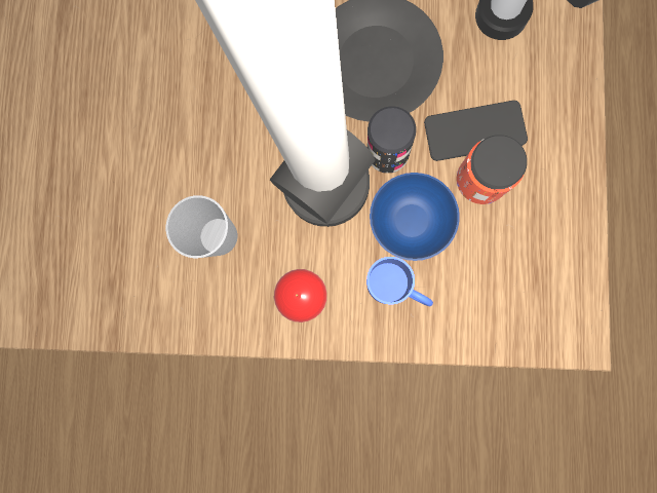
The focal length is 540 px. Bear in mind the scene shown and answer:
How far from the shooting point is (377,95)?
2.818ft

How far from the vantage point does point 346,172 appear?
0.703 metres

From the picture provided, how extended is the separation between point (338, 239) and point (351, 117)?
0.192 metres

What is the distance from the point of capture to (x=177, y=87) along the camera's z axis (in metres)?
0.886

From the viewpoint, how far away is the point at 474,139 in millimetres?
837

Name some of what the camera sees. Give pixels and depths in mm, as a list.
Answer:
- bowl (414, 216): 835 mm
- can (390, 138): 730 mm
- mug (393, 281): 827 mm
- phone (472, 127): 839 mm

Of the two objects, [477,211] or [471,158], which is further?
[477,211]

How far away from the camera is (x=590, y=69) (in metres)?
0.845

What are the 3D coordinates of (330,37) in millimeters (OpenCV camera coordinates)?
(1, -134, 346)

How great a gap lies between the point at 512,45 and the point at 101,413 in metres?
1.358

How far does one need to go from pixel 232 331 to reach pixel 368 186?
306 millimetres

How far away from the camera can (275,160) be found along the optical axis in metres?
0.863

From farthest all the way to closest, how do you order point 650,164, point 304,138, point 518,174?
1. point 650,164
2. point 518,174
3. point 304,138

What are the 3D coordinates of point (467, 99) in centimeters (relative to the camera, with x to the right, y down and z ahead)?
(21.9, -23.2, 85.3)

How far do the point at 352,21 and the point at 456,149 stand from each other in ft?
0.874

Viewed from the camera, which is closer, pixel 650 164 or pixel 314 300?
pixel 314 300

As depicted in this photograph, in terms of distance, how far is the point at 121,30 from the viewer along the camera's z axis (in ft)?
2.963

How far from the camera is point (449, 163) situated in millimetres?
844
